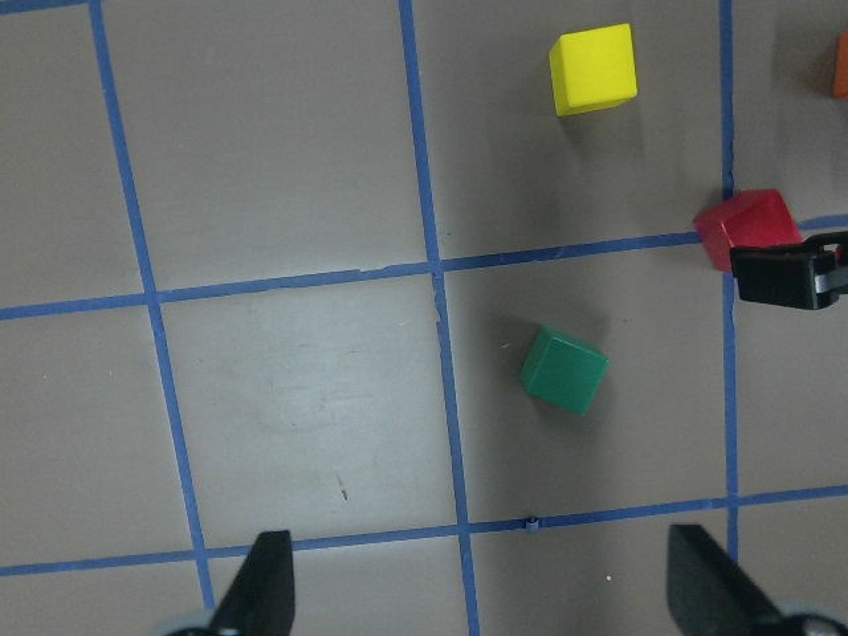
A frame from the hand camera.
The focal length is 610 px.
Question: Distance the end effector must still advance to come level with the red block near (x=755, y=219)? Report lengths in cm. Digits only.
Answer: 30.2

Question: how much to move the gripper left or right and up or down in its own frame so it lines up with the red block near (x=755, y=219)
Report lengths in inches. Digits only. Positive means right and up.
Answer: (8.8, 3.9)

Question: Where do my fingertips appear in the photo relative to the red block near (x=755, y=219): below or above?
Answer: below

